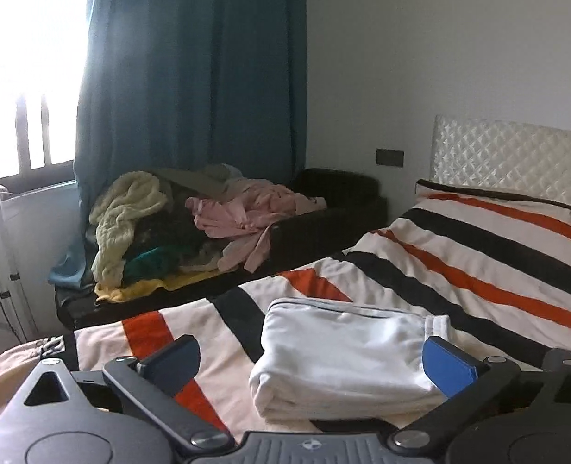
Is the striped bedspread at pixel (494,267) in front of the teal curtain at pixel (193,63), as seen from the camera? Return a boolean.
True
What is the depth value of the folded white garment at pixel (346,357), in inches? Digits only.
22.7
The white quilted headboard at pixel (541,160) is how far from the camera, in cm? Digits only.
101.5
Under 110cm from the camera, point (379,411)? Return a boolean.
True
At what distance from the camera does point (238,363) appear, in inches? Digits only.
24.9
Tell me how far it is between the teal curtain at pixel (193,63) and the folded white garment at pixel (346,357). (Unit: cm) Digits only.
174.0
